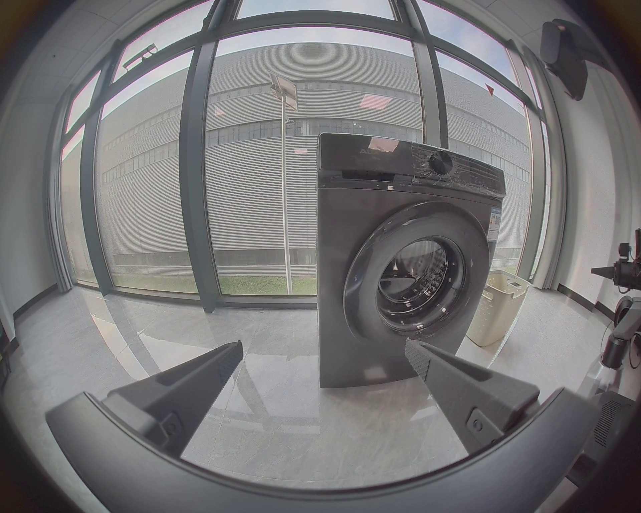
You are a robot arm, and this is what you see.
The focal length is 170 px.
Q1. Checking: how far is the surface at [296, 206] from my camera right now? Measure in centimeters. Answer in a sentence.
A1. By my estimate, the surface at [296, 206] is 98.3 cm from the camera.

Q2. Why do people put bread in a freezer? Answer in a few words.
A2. To keep it from going stale or mouldy.

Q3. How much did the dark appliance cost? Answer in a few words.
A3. Can't tell from the photo.

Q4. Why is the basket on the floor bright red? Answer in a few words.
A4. It isn't red; it's pale beige.

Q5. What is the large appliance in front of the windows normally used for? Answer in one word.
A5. Laundry

